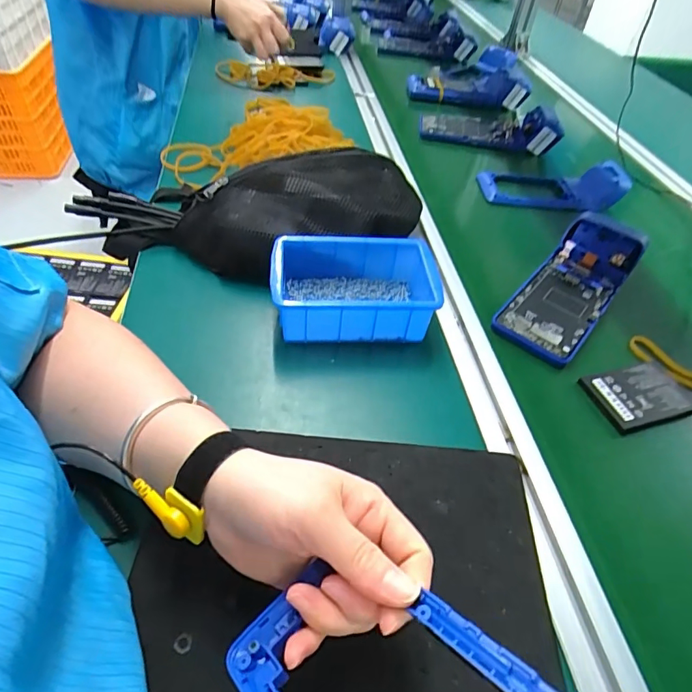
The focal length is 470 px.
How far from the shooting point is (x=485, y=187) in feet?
2.07

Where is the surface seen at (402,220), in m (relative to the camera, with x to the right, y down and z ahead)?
(0.061, -0.135, 0.502)

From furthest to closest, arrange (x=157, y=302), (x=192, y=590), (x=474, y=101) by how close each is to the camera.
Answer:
(x=474, y=101) → (x=157, y=302) → (x=192, y=590)

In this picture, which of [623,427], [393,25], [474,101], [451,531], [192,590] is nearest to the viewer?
[192,590]

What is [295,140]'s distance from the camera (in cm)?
57.8

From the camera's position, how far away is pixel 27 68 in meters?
1.41

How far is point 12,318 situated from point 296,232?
25.3 centimetres

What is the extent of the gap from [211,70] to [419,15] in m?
0.90

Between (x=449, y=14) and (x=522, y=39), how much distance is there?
218mm

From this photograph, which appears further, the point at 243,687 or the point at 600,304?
the point at 600,304

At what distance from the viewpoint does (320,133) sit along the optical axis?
0.63 meters

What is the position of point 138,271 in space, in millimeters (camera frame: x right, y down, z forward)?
(-213, -77, 479)

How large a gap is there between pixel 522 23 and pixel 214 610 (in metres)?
1.54

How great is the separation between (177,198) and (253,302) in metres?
0.18

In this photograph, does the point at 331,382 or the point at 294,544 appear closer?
the point at 294,544

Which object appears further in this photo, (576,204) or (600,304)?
(576,204)

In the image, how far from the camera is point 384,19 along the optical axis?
3.860 ft

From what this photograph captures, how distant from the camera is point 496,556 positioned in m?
0.30

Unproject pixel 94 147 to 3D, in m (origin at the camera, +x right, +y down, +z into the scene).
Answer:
(-0.458, -0.361, 0.850)

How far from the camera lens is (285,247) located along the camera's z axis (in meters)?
0.45

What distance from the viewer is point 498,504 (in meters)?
0.32

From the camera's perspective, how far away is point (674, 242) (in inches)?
28.31

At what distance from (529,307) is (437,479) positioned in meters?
0.23
